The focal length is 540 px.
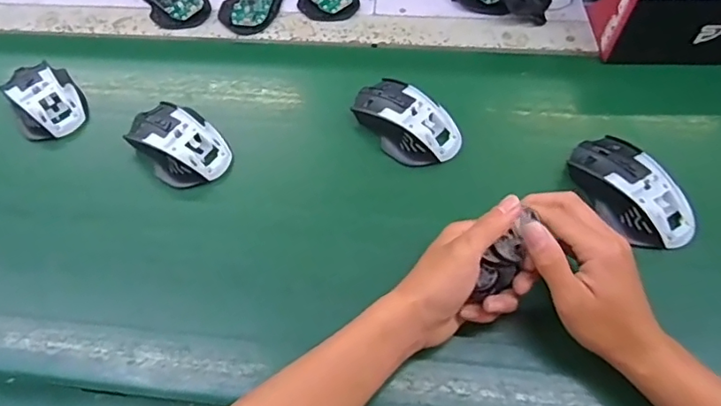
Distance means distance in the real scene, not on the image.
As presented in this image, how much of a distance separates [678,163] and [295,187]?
1.513 feet

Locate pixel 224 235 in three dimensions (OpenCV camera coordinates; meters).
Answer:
(-0.130, 0.030, 0.503)

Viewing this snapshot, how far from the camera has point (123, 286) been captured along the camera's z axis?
47.4 centimetres

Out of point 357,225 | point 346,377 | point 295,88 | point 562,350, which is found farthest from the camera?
point 295,88

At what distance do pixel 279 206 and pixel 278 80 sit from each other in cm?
15.6

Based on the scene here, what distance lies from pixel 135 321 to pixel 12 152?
247mm

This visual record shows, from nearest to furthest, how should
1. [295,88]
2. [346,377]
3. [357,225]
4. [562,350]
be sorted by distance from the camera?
[346,377] → [562,350] → [357,225] → [295,88]

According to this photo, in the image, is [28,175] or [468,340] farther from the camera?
[28,175]

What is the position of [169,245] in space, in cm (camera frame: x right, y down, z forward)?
(-18.0, 3.9, 49.4)

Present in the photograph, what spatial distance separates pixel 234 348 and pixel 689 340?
2.089ft

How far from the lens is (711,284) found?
2.437 feet

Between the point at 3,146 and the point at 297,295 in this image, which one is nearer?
the point at 297,295

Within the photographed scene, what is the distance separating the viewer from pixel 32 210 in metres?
0.508

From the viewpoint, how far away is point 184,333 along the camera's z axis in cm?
45.7

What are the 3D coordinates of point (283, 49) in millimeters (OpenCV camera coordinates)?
(-92, -183, 614)

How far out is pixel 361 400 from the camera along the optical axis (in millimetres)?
396

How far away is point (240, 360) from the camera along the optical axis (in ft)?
1.481

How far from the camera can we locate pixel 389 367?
1.326 ft

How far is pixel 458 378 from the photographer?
44.3 cm

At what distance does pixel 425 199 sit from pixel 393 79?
139 mm

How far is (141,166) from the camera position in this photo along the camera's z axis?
0.531 meters

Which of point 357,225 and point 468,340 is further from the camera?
point 357,225

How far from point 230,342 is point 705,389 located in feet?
1.125
